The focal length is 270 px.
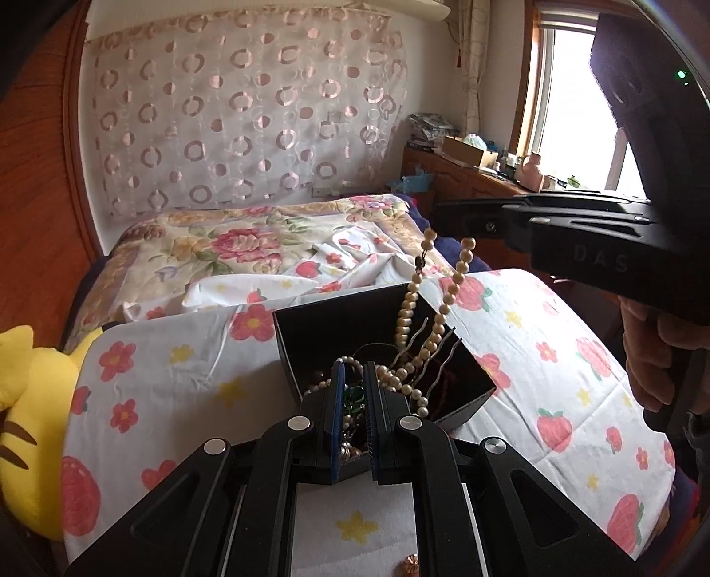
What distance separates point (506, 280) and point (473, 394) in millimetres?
278

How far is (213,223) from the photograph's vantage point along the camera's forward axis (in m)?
1.03

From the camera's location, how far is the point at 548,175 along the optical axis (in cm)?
117.1

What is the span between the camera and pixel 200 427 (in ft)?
0.58

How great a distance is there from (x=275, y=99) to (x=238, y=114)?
0.872 ft

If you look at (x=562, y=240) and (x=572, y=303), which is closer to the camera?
(x=562, y=240)

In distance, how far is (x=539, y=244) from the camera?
0.07 metres

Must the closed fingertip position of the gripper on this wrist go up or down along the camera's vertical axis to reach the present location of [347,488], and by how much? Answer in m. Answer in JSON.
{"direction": "down", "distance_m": 0.096}

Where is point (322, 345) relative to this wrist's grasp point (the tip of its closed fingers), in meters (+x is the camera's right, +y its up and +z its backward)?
(-0.028, -0.003, -0.107)

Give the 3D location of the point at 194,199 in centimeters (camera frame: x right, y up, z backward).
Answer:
(-113.0, 72.7, -158.8)

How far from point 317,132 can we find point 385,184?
0.66m

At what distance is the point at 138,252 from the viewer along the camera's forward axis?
76.6 cm

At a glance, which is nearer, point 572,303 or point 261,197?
point 572,303

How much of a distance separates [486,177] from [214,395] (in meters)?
1.68

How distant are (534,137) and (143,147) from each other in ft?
8.87

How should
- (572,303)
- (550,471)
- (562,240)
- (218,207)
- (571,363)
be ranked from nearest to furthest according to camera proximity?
1. (562,240)
2. (550,471)
3. (571,363)
4. (572,303)
5. (218,207)

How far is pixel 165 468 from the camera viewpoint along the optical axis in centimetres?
14.2

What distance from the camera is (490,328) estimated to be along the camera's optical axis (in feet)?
0.98

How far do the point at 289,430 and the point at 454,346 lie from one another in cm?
15.7

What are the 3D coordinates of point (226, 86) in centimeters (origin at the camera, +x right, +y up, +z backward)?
(-81.7, 137.9, -118.9)

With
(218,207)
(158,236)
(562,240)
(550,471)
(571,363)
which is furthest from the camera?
(218,207)

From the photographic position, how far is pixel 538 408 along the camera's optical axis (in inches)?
8.41

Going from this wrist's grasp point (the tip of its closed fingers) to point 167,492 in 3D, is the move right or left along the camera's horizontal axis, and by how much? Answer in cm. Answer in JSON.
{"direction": "left", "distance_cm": 4.6}

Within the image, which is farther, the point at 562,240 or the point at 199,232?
the point at 199,232

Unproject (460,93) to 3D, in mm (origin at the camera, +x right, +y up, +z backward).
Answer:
(841, 1649, -1566)

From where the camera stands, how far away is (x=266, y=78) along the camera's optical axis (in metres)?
1.26

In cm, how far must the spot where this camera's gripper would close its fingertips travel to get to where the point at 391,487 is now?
10.6
